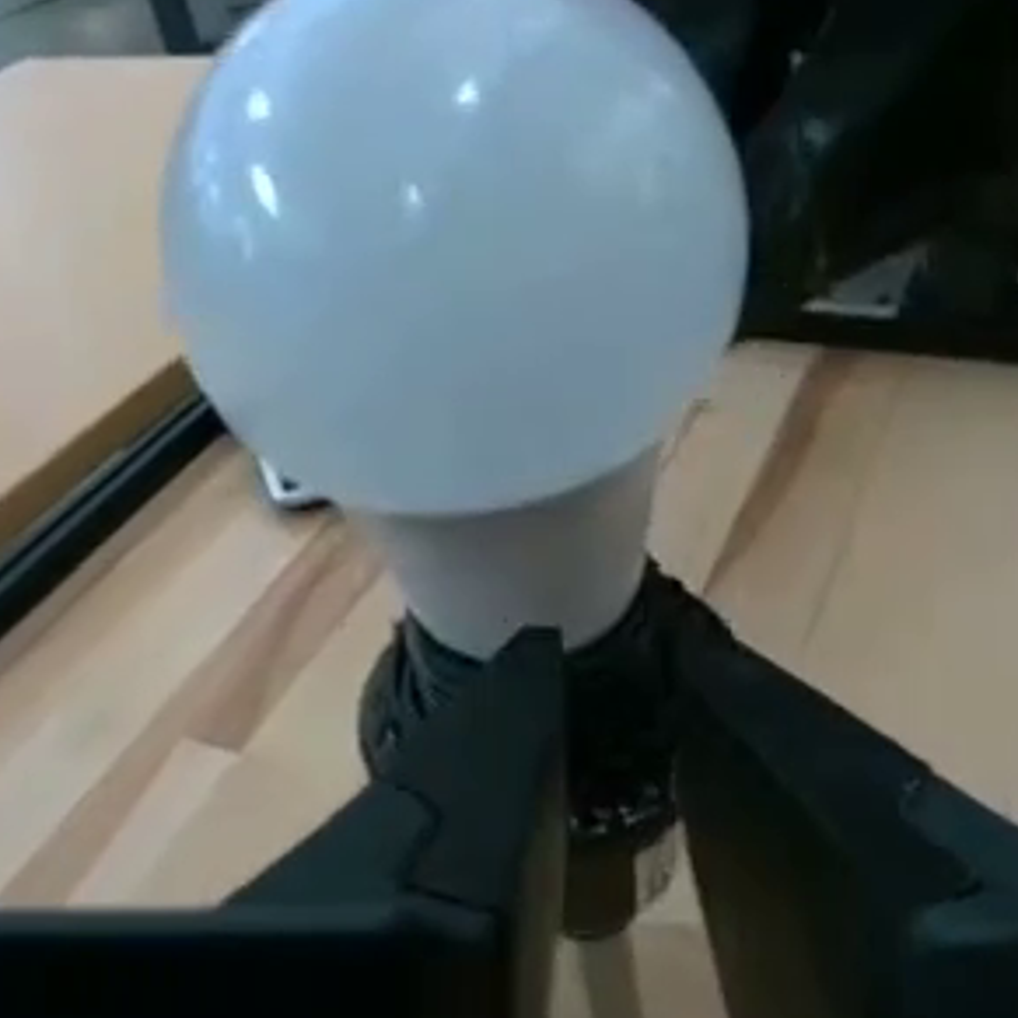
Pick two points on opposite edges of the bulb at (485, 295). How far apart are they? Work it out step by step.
Actual size: about 4.7 cm
Edge pixels: (170, 173), (702, 380)
Apparent size = sqrt((702 - 170)^2 + (380 - 173)^2) = 571 px
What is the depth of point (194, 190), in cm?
9.0
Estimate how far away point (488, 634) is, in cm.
11.8
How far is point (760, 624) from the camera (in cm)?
44.9
